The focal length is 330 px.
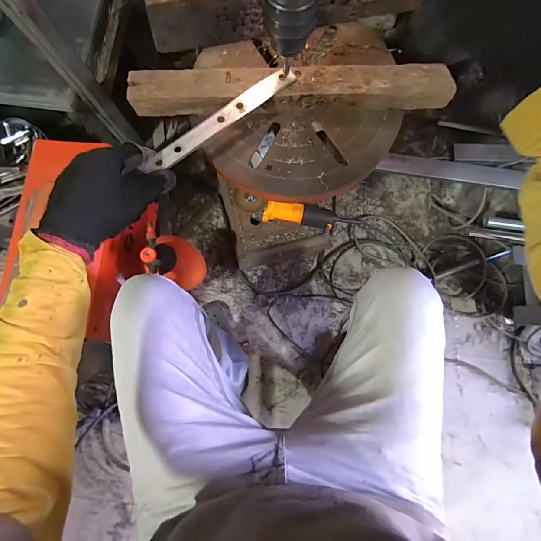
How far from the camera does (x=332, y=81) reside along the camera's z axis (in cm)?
41.8

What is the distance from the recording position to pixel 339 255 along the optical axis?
104.0cm

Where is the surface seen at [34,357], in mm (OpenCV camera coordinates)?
(-210, 76, 289)

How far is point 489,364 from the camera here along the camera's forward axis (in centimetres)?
103.2

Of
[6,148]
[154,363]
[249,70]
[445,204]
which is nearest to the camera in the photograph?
[249,70]

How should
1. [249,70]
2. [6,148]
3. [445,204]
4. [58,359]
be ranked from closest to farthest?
[58,359] → [249,70] → [6,148] → [445,204]

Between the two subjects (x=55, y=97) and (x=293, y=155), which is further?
(x=55, y=97)

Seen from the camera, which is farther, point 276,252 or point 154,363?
point 276,252

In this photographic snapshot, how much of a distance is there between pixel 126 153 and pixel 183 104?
0.12m

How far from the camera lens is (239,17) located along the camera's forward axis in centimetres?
43.0

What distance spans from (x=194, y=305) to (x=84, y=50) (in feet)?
2.16

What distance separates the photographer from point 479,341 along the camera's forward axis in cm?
104.3

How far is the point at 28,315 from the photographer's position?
0.30m

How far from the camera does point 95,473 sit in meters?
0.98

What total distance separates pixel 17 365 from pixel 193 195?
0.85 m

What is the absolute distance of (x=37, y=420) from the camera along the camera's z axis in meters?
0.29

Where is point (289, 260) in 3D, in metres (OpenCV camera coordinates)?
(0.056, -0.039, 1.037)

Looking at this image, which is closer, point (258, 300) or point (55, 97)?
point (55, 97)

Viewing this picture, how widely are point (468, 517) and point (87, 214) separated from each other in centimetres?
121.4

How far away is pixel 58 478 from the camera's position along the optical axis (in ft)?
1.04

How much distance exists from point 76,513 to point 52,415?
898 millimetres

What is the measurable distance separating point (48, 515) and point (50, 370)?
0.13 metres

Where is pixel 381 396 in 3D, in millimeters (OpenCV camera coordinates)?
(156, 176, 487)
